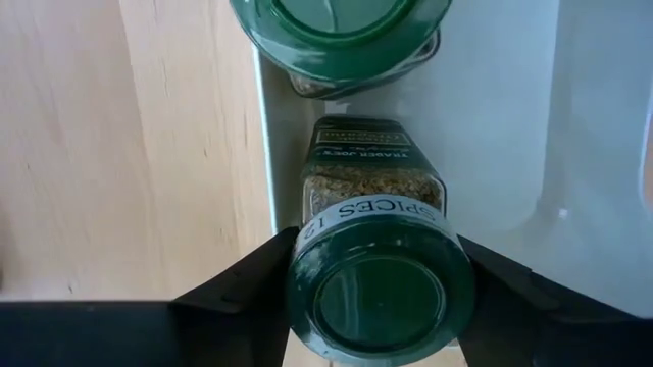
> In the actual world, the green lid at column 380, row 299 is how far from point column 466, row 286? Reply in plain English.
Straight-line distance, the green lid at column 380, row 299 to point column 466, row 286: 1.9 centimetres.
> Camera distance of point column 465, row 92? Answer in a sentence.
Point column 465, row 92 appears at a camera distance of 16.3 centimetres.
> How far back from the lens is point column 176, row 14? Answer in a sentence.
Relative to the camera, point column 176, row 14 sits at a depth of 16.2 centimetres.
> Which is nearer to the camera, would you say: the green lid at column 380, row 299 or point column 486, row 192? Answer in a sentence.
Of the green lid at column 380, row 299 and point column 486, row 192, the camera is closer to the green lid at column 380, row 299.
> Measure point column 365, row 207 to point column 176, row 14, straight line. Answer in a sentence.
Point column 365, row 207 and point column 176, row 14 are 15.2 centimetres apart.
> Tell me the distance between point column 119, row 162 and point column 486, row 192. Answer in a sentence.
Measured in 3D, the distance from point column 119, row 162 to point column 486, row 192 is 20.1 centimetres.
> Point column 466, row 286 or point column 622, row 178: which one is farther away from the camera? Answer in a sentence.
Given point column 466, row 286 and point column 622, row 178, the farther one from the lens is point column 622, row 178.
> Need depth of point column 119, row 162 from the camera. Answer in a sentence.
The camera depth at point column 119, row 162 is 18.3 centimetres.
